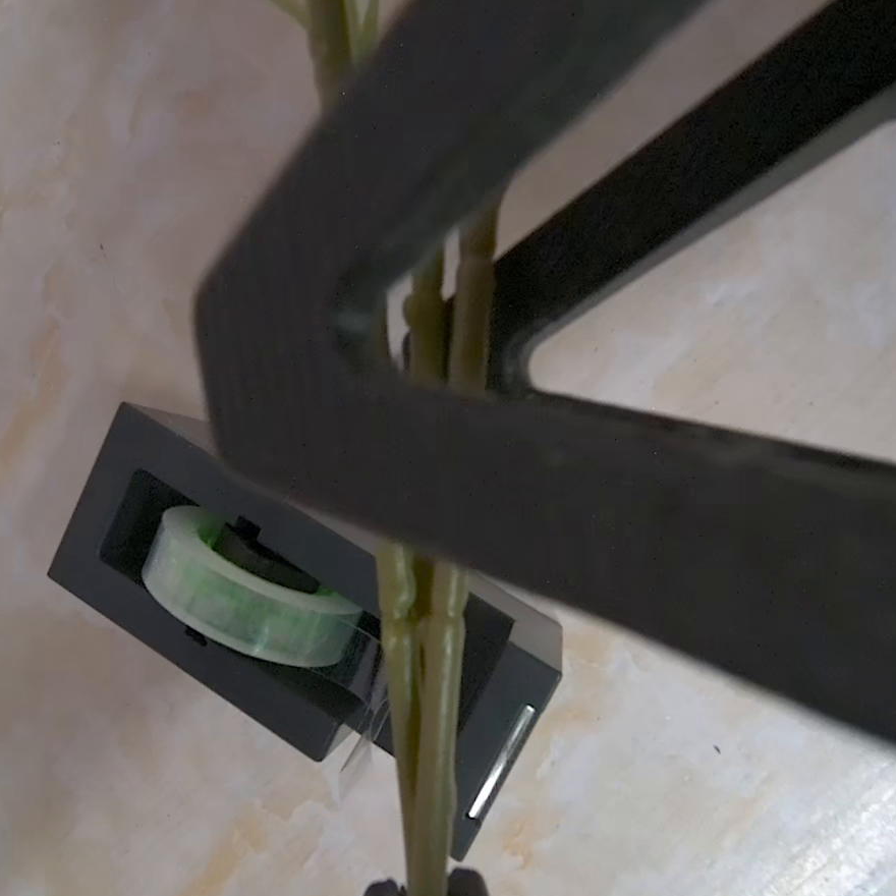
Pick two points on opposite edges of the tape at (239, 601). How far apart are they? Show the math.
Real size ≈ 4.6 cm
Opposite edges: (154, 538), (340, 659)
Size in the image = sqrt((340 - 154)^2 + (659 - 538)^2) = 222 px
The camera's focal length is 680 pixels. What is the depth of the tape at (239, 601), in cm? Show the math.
Distance from the camera = focal length * real size / size in the image = 680 * 4.6 / 222 = 14.1 cm
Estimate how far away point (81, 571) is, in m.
0.158
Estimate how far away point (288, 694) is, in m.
0.147
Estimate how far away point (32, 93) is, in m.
0.219
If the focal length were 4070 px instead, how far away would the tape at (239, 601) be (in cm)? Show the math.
Distance from the camera = focal length * real size / size in the image = 4070 * 4.6 / 222 = 84.3 cm
